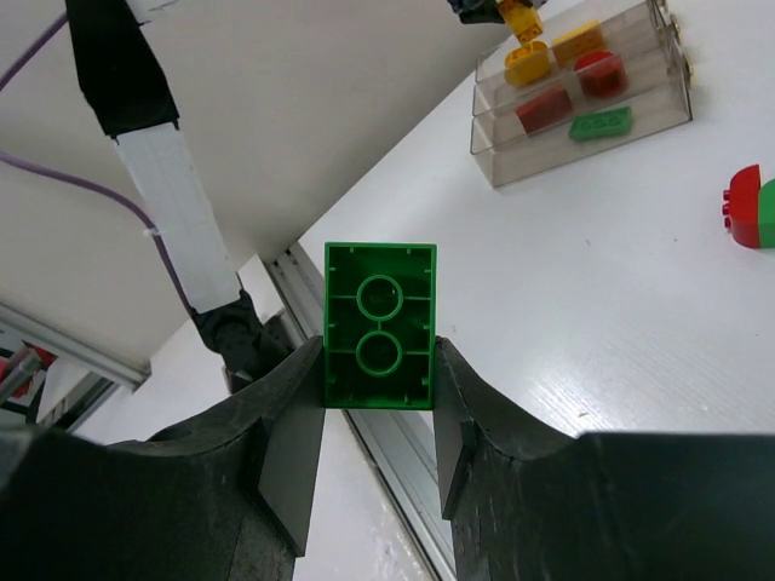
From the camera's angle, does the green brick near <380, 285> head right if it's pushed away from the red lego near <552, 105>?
No
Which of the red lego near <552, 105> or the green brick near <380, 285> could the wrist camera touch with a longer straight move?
The red lego
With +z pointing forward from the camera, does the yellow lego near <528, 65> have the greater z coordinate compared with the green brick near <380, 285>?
Yes
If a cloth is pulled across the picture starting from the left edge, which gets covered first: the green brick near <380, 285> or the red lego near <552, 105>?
The green brick
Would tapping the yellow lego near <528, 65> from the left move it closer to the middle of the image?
No
